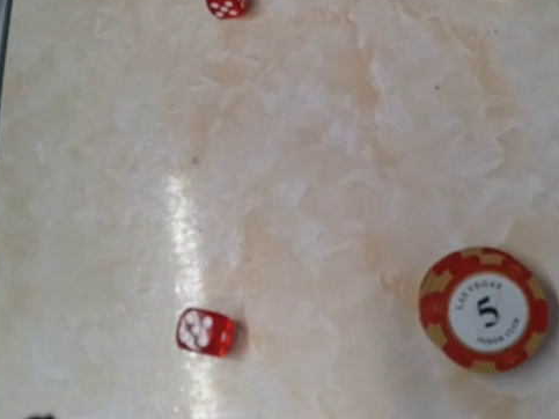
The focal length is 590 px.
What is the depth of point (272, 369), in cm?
20.6
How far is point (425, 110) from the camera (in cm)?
23.8
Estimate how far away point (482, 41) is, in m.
0.246
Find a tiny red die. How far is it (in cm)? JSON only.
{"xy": [205, 331], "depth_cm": 20.2}
